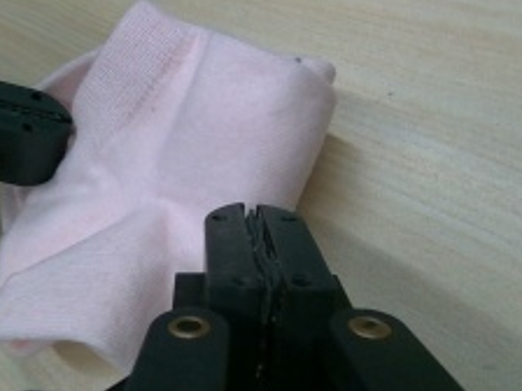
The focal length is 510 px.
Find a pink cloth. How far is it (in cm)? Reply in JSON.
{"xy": [201, 110], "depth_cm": 10.2}
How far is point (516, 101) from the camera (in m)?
0.117
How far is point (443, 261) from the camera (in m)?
0.109
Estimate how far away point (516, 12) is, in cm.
12.6
